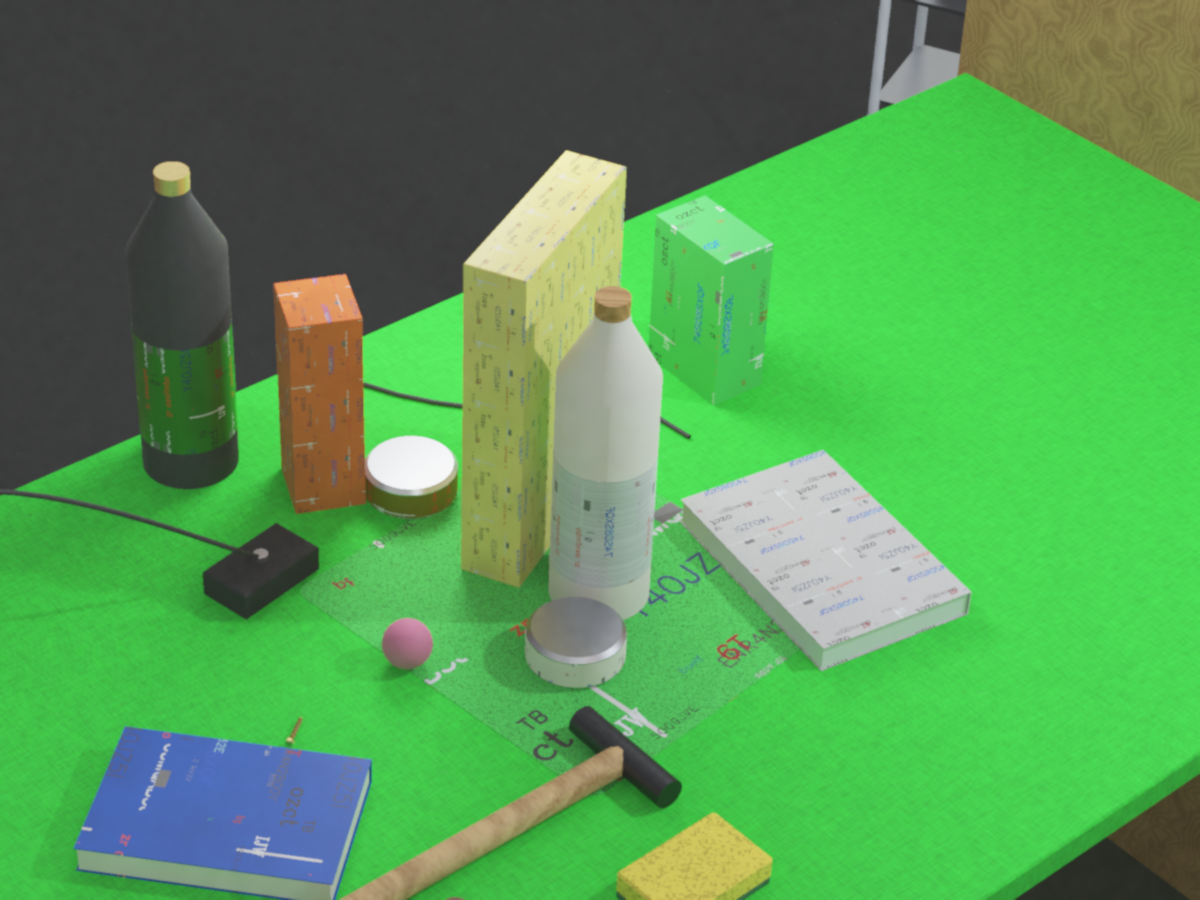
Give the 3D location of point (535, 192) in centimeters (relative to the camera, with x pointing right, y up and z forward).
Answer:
(-5.4, 21.6, 231.3)

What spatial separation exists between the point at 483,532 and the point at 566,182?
1.022 feet

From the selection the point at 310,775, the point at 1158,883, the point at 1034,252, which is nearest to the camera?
the point at 310,775

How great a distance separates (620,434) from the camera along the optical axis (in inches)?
88.52

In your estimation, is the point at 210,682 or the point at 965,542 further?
the point at 965,542

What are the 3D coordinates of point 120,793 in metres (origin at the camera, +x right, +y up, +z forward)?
(-0.375, -0.269, 2.155)

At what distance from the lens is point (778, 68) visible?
4.990 m

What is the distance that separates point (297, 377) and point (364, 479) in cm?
13.6

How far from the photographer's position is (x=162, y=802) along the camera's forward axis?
2.149 metres

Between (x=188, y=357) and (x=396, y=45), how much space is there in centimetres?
267.7

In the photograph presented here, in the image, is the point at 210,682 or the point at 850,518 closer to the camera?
the point at 210,682

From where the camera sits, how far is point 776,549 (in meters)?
2.419

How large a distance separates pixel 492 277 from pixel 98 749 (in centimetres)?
49.7

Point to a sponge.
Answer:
(698, 866)

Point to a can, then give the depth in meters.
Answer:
[575, 642], 2.299 meters

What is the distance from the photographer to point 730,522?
2447 millimetres

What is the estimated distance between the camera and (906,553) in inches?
95.34

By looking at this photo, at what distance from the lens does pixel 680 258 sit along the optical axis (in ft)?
8.470

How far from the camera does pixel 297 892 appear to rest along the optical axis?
2.101 metres
